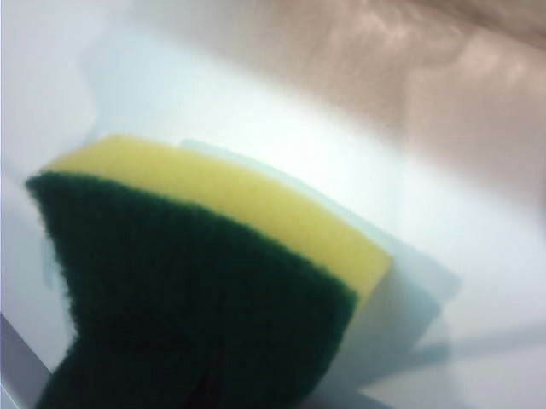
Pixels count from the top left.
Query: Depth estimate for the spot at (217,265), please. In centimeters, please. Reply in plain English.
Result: From where the picture was taken, the spot at (217,265) is about 9.4 centimeters away.
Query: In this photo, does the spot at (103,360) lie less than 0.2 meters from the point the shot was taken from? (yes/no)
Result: Yes
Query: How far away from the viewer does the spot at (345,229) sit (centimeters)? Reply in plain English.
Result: Seen from the camera, the spot at (345,229) lies at a depth of 8.2 centimeters.
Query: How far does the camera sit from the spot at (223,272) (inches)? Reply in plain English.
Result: In camera coordinates, the spot at (223,272) has a depth of 3.7 inches.
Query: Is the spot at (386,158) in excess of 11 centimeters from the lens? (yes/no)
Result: No
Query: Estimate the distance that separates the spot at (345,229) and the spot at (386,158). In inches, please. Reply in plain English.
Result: A string stretched from the spot at (345,229) to the spot at (386,158) would measure 0.7 inches.
